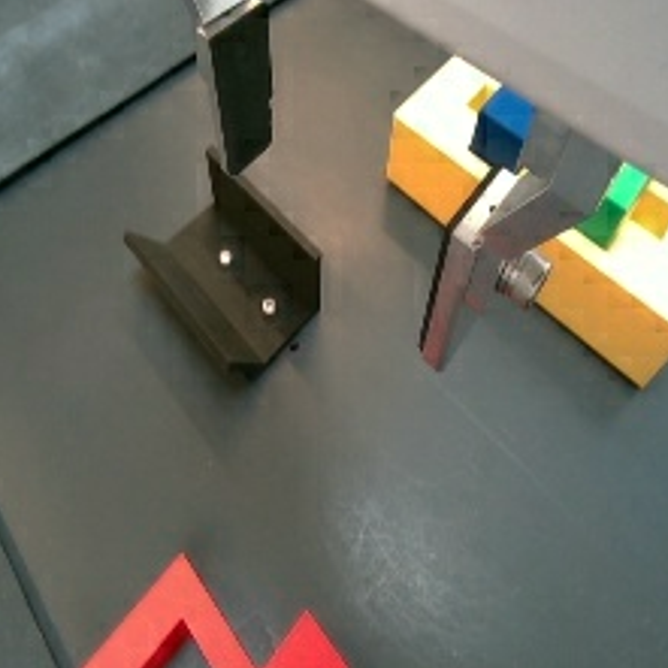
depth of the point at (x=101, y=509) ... 28.8cm
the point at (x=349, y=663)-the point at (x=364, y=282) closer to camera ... The point at (x=349, y=663)
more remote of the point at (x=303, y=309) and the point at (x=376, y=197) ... The point at (x=376, y=197)
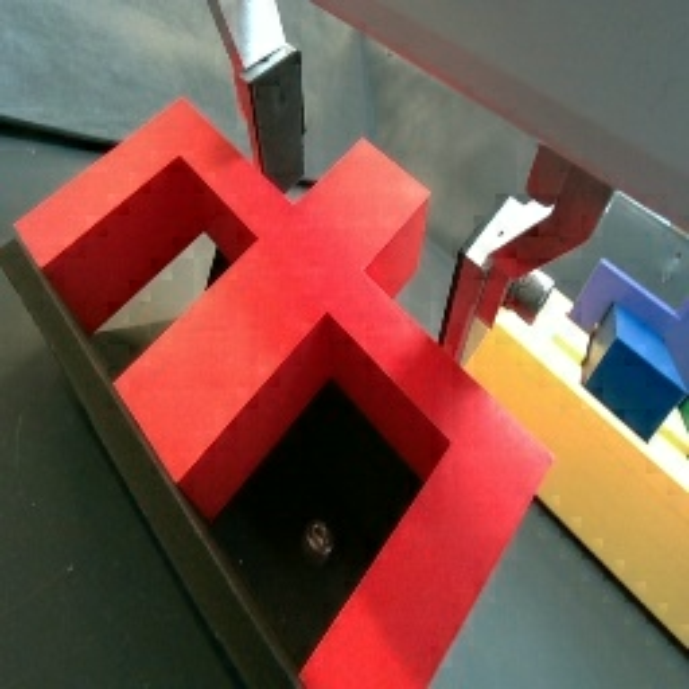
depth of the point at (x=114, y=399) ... 9.7cm
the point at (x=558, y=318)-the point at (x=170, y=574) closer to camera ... The point at (x=170, y=574)
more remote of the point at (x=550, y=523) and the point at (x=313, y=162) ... The point at (x=313, y=162)
